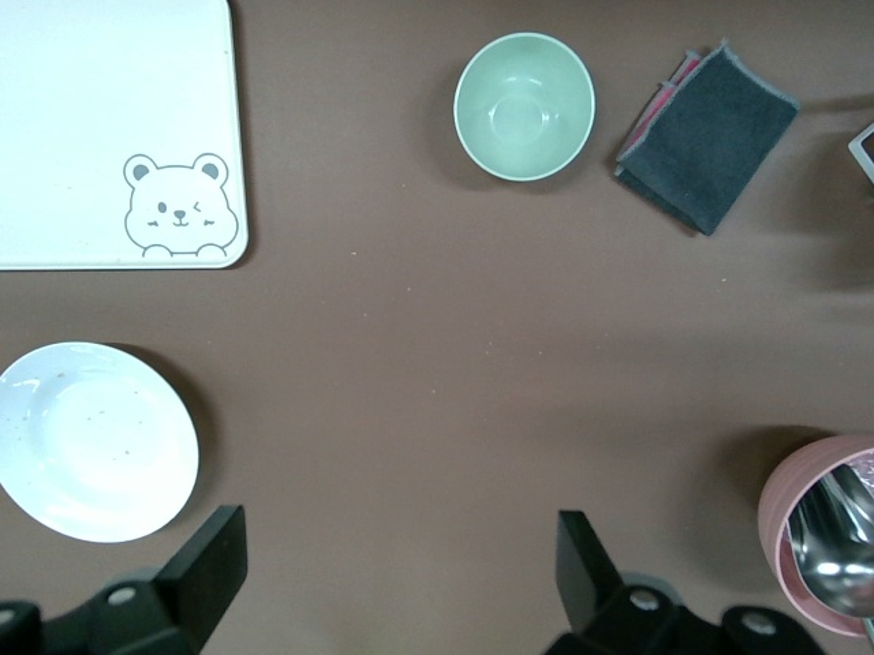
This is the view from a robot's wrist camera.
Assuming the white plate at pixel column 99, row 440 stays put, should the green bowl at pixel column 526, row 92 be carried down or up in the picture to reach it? Down.
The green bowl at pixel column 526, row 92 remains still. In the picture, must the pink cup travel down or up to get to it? Up.
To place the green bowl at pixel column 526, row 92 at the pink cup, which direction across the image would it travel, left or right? Right.
